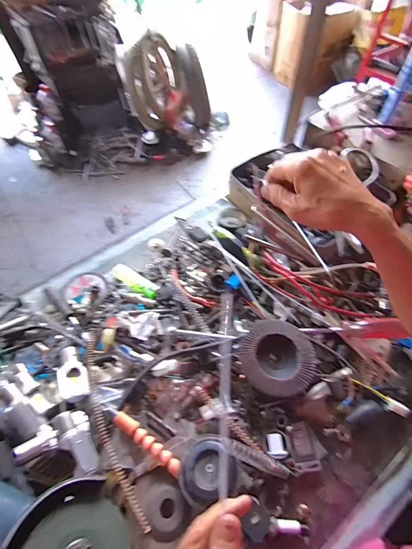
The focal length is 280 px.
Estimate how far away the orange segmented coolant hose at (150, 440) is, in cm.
32.5
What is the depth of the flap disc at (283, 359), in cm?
36.7
